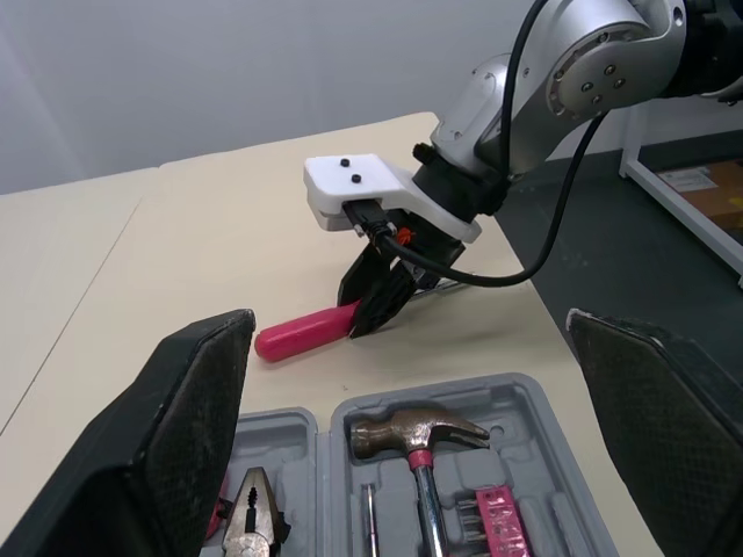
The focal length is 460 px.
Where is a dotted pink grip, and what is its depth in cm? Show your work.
Location: (282, 341)
Edge pixels: (255, 350), (352, 318)
Apparent size = sqrt((352 - 255)**2 + (350 - 318)**2) = 102 px
True size ~ 7.0 cm
Distance = focal length * true size / apparent size = 460 * 7.0 / 102 = 31.6 cm
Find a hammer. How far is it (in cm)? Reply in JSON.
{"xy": [411, 432], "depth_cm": 24.5}
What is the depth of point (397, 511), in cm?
21.7
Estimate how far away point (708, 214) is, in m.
1.370
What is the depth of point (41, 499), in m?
0.054
